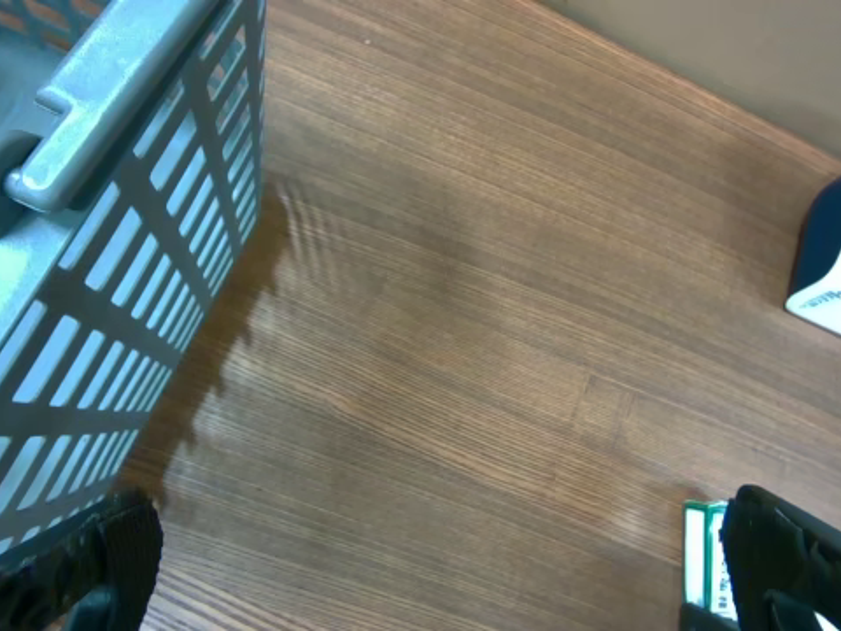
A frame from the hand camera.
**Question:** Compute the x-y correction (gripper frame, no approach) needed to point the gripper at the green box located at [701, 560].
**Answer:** 7 in to the right, then 10 in down.

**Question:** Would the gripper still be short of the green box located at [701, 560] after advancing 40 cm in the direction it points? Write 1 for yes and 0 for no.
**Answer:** 0

